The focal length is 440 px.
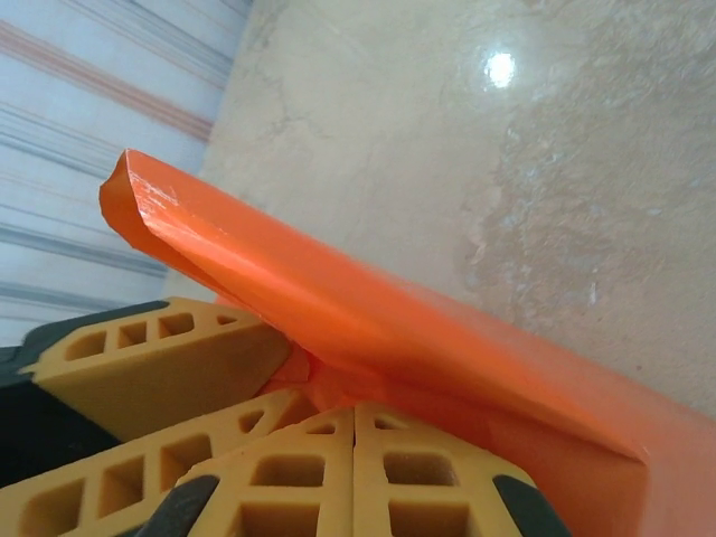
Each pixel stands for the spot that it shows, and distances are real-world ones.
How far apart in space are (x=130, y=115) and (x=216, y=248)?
2.111 feet

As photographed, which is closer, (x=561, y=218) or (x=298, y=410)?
(x=298, y=410)

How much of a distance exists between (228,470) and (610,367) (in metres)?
0.20

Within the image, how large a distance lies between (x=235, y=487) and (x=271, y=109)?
0.51 m

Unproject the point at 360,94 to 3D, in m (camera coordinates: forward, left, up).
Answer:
(0.396, -0.005, 0.154)

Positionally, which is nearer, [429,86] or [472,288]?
[472,288]

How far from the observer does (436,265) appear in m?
0.29

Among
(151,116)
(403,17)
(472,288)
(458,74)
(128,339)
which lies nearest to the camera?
(128,339)

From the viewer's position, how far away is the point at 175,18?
2.037ft

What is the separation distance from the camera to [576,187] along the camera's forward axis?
0.23m

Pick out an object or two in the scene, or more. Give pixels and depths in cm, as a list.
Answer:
- paper (392, 313): 8.0 cm

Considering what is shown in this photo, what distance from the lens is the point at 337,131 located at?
1.341 feet

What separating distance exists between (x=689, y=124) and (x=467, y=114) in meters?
0.13

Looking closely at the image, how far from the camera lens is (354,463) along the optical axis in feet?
0.22

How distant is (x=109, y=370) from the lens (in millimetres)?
114

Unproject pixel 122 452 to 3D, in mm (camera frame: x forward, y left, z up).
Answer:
(87, 46, -37)

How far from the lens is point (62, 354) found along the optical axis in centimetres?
11.7

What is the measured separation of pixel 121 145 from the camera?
2.005 ft
